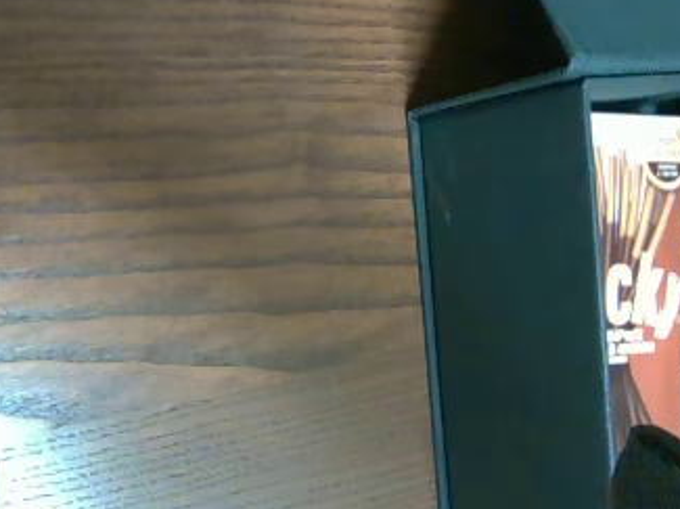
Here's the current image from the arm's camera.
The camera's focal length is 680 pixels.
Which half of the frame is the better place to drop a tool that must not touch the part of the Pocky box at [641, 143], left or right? Left.
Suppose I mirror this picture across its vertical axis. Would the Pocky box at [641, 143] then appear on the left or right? Left.
